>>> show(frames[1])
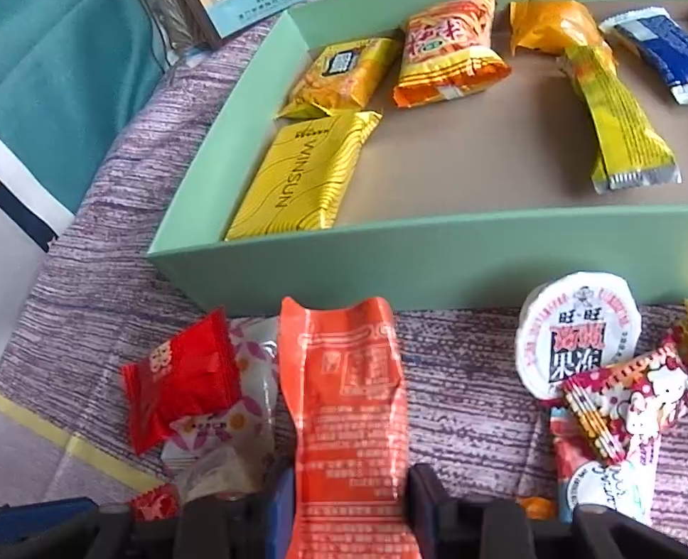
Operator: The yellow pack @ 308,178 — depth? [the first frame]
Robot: 27.3 cm
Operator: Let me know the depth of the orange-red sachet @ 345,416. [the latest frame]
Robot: 14.1 cm
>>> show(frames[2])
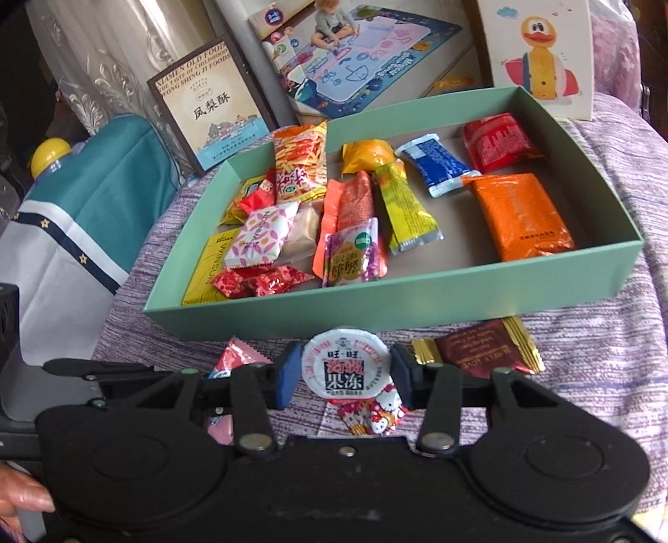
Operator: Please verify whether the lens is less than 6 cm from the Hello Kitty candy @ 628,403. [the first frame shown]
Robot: No
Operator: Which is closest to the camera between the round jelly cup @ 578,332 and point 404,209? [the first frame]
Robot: The round jelly cup @ 578,332
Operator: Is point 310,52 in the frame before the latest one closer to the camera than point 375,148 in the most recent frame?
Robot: No
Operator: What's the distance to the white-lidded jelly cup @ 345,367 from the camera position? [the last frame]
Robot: 12.9 cm
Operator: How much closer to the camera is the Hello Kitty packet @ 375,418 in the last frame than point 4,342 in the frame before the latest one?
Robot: 22.4 cm
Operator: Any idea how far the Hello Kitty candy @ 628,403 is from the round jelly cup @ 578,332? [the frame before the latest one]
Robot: 3.0 cm
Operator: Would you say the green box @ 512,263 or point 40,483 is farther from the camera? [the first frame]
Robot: Point 40,483
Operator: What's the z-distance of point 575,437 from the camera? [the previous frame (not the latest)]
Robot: 16.4 cm
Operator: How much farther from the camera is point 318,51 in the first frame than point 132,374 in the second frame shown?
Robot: 21.7 cm
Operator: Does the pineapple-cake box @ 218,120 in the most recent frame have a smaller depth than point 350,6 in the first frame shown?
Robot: No
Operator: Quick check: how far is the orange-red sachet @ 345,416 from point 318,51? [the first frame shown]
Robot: 32.6 cm
